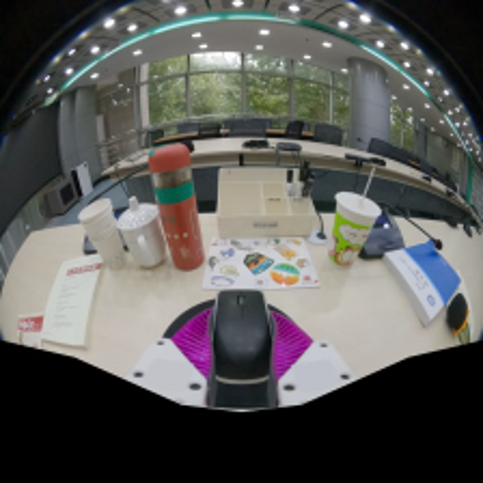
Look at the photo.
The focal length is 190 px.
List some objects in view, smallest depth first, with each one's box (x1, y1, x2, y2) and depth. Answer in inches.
- red thermos bottle: [149, 144, 205, 270], 9.5 in
- green and white paper cup: [328, 192, 382, 267], 10.5 in
- white ceramic mug: [116, 196, 166, 267], 11.2 in
- white paper cup: [91, 229, 125, 270], 12.3 in
- sticker sheet: [203, 237, 319, 289], 14.4 in
- beige desk organizer: [218, 168, 317, 237], 16.9 in
- black office chair: [229, 119, 267, 138], 81.6 in
- black office chair: [285, 121, 304, 140], 88.1 in
- black office chair: [198, 123, 222, 138], 89.2 in
- black office chair: [367, 138, 392, 157], 90.4 in
- black office chair: [313, 123, 343, 147], 90.7 in
- black office chair: [177, 123, 201, 134], 133.1 in
- black office chair: [144, 127, 164, 149], 137.6 in

